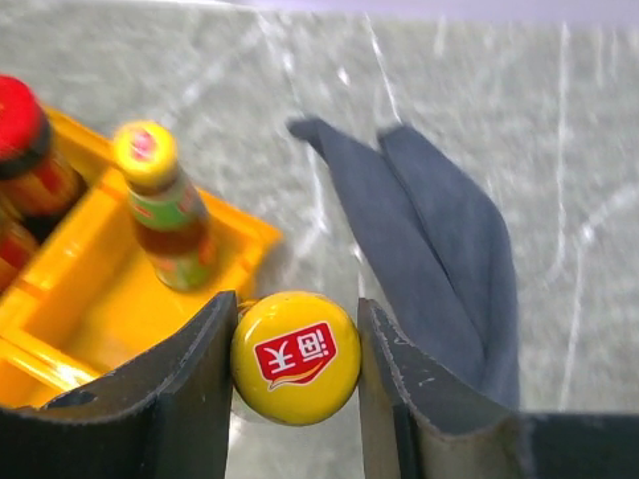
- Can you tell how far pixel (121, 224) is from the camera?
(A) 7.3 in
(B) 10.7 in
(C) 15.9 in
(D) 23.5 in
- (C) 15.9 in
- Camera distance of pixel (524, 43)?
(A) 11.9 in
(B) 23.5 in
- (B) 23.5 in
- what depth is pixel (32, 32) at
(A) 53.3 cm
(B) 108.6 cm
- (A) 53.3 cm
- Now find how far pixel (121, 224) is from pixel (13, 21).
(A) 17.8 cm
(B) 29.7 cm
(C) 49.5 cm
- (B) 29.7 cm
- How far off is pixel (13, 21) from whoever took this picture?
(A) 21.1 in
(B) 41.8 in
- (A) 21.1 in
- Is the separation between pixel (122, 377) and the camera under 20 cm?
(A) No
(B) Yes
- (B) Yes
